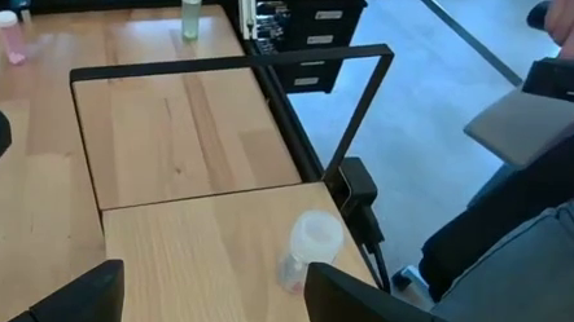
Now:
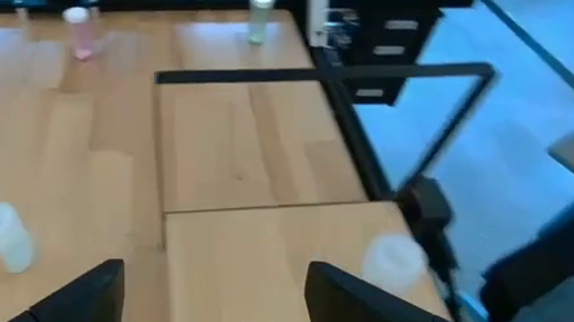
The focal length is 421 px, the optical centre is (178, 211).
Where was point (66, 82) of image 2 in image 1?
[0, 87]
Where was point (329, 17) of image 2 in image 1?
[258, 9]
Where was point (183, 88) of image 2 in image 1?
[119, 87]
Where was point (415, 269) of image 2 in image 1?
[336, 243]
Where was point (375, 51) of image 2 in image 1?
[307, 41]
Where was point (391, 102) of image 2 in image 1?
[329, 90]
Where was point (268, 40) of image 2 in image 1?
[202, 35]
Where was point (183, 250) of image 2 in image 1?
[121, 245]
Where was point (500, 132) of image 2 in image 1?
[435, 112]
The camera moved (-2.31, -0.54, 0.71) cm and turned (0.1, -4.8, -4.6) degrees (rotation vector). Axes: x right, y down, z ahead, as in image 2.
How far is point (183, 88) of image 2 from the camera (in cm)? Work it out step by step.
Same point in image 1: (119, 87)
Lens distortion: small
Without the rotation = (119, 87) rotated by (-0.1, 4.8, 4.6) degrees = (165, 86)
Disparity in x = 165 - 183 = -18 px
Pixels from centre = 165 - 178 = -13 px
Depth = (focal length × move right - pixels from centre × move ahead) / disparity = (421 × (-2.31) - (-13) × 0.71) / (-18) = (-972.51 - (-9.23)) / (-18) = -963.28 / (-18) = 53.5 cm
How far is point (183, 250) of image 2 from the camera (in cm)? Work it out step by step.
Same point in image 1: (121, 245)
Lens distortion: small
Without the rotation = (121, 245) rotated by (-0.1, 4.8, 4.6) degrees = (154, 242)
Disparity in x = 154 - 183 = -29 px
Pixels from centre = 154 - 178 = -24 px
Depth = (focal length × move right - pixels from centre × move ahead) / disparity = (421 × (-2.31) - (-24) × 0.71) / (-29) = (-972.51 - (-17.04)) / (-29) = -955.47 / (-29) = 32.9 cm
